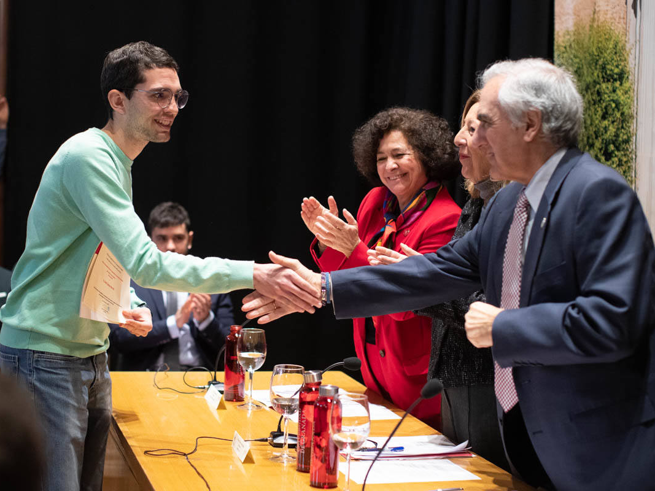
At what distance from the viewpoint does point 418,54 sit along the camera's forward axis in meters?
4.53

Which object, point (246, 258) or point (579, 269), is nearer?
point (579, 269)

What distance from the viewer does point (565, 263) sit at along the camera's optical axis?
152 cm

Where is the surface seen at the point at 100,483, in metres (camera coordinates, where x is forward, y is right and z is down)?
(2.17, -0.68, 0.71)

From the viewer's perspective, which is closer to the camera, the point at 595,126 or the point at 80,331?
the point at 80,331

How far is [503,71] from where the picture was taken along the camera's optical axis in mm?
1765

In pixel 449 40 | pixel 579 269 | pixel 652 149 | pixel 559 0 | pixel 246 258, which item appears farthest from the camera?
pixel 246 258

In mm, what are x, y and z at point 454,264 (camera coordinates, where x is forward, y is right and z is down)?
(2006, 349, 53)

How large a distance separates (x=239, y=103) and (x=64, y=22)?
1.23 m

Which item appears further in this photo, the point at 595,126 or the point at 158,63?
the point at 595,126

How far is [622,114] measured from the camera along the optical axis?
2.95m

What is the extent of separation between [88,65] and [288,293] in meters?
3.15

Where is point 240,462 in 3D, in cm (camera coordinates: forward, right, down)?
(184, -22, 55)

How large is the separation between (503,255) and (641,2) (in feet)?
5.53

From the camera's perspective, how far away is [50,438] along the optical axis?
6.21ft

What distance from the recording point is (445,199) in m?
2.86

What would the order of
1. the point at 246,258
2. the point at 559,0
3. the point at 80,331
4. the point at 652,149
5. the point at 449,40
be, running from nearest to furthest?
the point at 80,331 → the point at 652,149 → the point at 559,0 → the point at 449,40 → the point at 246,258

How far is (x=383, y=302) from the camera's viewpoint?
2.04 meters

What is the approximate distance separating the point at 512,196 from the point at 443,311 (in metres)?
0.46

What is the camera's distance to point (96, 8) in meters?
4.67

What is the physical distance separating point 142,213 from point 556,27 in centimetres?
284

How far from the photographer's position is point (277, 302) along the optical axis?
7.50ft

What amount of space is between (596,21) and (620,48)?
22cm
